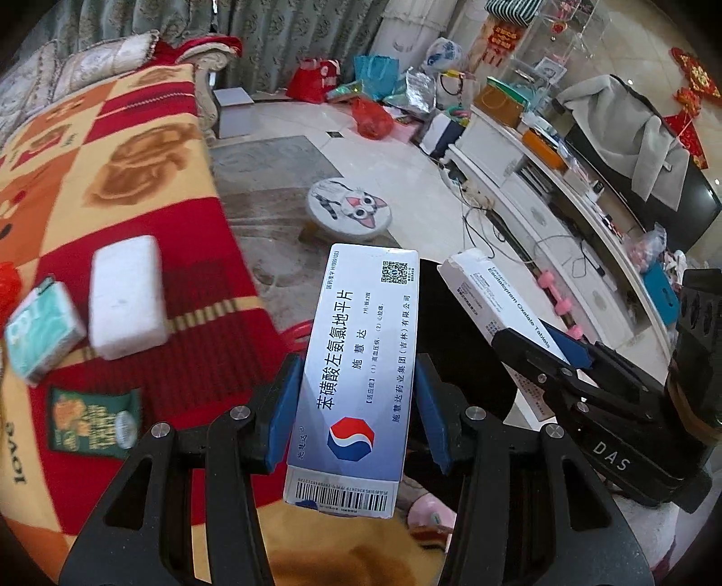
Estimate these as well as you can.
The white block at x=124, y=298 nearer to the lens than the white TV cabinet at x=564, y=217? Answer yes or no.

Yes.

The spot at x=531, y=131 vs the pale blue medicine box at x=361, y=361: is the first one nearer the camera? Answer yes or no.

No.

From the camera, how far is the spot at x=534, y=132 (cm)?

101.7 cm.

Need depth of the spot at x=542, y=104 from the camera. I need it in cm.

It's 106.4 cm away.

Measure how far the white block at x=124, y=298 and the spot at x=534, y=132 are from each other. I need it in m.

Around 1.597 m, point to point.

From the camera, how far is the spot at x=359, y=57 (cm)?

I'd estimate 149.6 cm.

